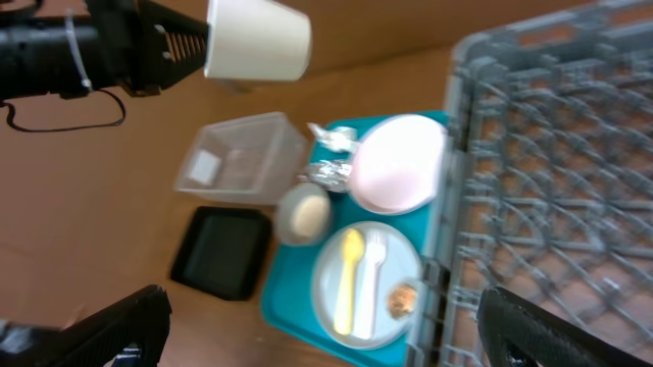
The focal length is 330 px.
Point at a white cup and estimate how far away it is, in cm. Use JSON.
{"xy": [259, 37], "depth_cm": 27.0}
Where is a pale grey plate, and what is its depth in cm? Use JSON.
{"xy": [400, 268], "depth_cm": 48.7}
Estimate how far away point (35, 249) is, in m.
0.760
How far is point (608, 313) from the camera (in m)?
0.334
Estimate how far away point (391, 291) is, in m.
0.475
